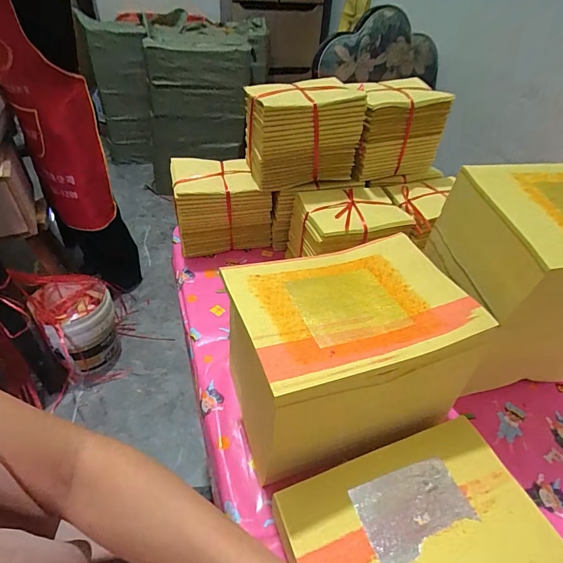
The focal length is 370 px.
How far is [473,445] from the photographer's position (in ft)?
1.296

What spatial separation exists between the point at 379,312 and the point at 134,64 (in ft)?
7.629

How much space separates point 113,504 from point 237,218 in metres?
0.480

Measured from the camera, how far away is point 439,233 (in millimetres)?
469

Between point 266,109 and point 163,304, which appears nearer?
point 266,109

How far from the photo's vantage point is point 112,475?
0.903 ft

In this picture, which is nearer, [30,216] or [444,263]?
[444,263]

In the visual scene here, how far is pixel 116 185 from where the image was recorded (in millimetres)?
2276

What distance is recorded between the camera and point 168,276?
1.714m

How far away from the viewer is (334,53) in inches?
42.54

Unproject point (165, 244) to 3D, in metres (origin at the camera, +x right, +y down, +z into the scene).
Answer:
(-0.572, -0.181, 1.846)

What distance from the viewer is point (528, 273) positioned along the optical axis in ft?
1.111

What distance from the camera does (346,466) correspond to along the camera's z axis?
372 mm

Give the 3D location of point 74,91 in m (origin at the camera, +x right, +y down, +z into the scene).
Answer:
(-0.621, -0.569, 1.123)

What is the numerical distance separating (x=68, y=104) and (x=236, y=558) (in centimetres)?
132.2

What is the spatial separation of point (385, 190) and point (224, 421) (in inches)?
17.45

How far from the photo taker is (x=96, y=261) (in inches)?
63.89

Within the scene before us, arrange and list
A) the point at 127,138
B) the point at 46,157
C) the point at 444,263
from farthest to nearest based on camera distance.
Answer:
the point at 127,138 → the point at 46,157 → the point at 444,263

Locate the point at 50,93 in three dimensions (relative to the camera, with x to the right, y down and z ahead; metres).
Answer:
(-0.694, -0.564, 1.122)

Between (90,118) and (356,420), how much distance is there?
4.449ft

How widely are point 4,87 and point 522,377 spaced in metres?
1.526

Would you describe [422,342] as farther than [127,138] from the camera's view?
No

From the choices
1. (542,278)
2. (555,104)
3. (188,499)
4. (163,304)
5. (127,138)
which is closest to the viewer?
(188,499)
